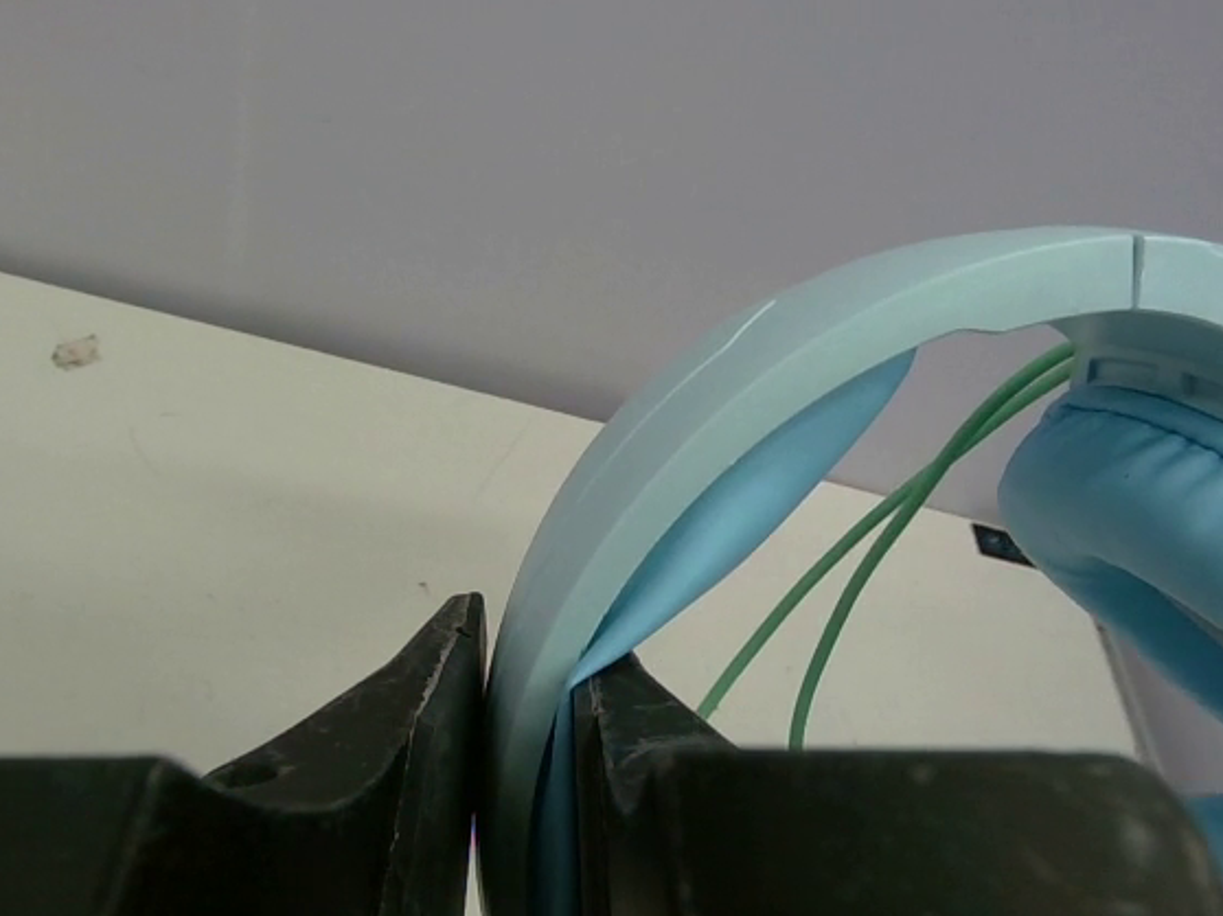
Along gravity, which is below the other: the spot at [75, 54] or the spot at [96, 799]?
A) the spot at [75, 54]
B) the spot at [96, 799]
A
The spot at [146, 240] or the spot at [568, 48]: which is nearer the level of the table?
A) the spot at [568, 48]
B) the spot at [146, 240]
B
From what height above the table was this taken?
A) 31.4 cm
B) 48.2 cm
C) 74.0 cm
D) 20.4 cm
B
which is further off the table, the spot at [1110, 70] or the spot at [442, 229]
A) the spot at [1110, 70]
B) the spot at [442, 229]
A
